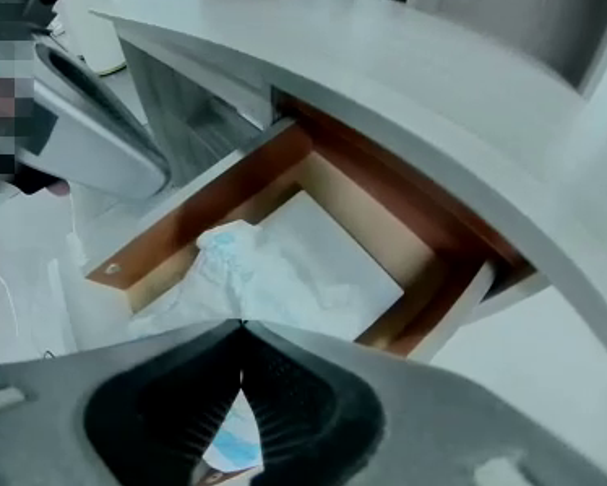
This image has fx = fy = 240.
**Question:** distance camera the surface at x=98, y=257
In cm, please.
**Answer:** 15.8 centimeters

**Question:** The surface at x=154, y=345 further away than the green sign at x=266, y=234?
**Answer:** No green sign visible

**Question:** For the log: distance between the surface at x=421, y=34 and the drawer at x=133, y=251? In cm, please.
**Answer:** 30.0 centimeters

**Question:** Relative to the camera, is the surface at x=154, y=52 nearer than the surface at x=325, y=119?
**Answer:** No

